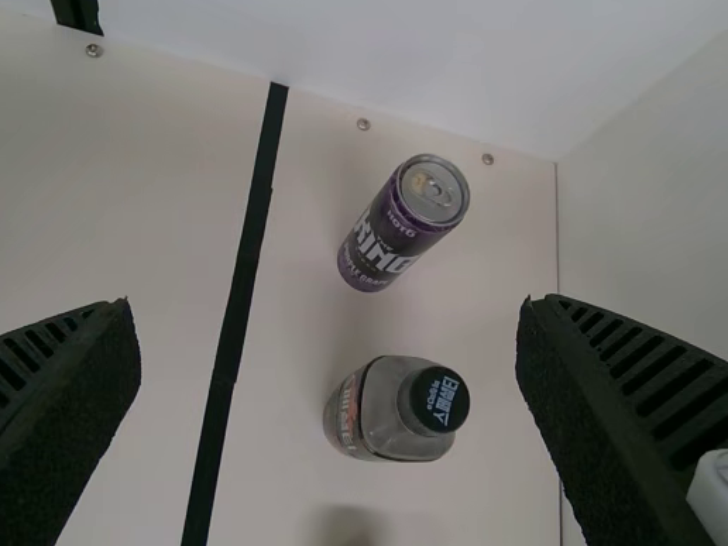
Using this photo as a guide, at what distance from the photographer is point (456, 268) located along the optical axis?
541mm

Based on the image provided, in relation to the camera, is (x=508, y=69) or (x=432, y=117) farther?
(x=432, y=117)

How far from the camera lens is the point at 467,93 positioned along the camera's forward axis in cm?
53.6

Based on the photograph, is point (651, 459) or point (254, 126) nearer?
point (651, 459)

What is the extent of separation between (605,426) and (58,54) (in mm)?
558

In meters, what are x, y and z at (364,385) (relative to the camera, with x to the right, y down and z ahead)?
(0.000, 0.072, 0.354)

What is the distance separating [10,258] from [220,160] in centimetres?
18.6

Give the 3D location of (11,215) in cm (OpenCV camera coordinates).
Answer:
(-27.8, -4.6, 43.6)

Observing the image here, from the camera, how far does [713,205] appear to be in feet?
1.35

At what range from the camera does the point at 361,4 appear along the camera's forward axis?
1.481 feet

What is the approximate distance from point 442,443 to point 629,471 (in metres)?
0.28

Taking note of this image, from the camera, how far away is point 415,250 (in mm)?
405

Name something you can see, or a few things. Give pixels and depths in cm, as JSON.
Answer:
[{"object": "bottle", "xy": [388, 409], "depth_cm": 33.5}]

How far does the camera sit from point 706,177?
16.57 inches

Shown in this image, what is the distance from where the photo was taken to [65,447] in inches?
3.12

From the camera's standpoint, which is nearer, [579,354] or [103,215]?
[579,354]

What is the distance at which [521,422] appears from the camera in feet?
1.67

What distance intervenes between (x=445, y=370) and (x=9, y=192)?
37.1cm
